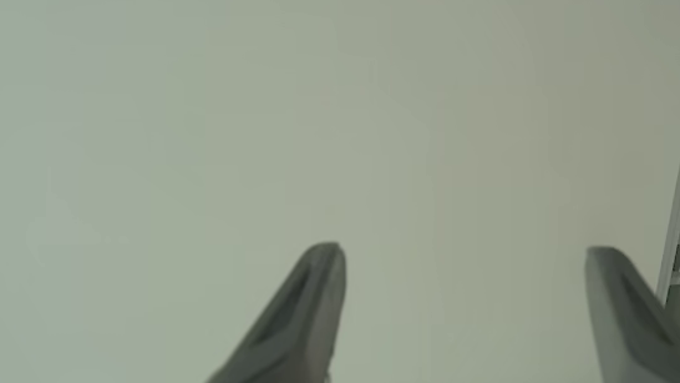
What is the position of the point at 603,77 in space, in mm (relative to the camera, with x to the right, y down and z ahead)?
(338, -147, 747)

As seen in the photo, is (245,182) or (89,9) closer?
(89,9)

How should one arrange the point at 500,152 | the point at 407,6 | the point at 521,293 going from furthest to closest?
1. the point at 521,293
2. the point at 500,152
3. the point at 407,6

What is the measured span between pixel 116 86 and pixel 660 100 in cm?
68.7

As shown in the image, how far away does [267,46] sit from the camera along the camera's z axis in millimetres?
754

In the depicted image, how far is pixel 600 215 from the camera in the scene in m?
0.846

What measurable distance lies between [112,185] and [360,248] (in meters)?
0.336

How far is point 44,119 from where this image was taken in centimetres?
81.0

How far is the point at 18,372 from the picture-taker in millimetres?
1024

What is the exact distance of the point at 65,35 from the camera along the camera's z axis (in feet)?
2.492

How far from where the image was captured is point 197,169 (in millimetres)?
837

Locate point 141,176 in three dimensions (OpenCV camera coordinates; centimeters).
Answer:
(-25.2, -1.9, 84.5)

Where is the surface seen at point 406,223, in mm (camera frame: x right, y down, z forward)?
(96, 46, 866)

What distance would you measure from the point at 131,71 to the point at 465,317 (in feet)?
1.916

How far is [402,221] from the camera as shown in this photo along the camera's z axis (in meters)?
0.865

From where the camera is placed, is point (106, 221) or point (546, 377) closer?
point (106, 221)

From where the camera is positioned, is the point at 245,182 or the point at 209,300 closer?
the point at 245,182

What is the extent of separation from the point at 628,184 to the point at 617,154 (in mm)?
54

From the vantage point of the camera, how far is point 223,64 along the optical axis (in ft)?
2.514

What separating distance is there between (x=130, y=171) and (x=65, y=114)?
0.327 ft

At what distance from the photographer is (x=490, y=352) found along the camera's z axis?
983 millimetres

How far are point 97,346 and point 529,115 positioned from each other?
0.731 m

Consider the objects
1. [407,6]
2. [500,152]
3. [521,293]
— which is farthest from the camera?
[521,293]
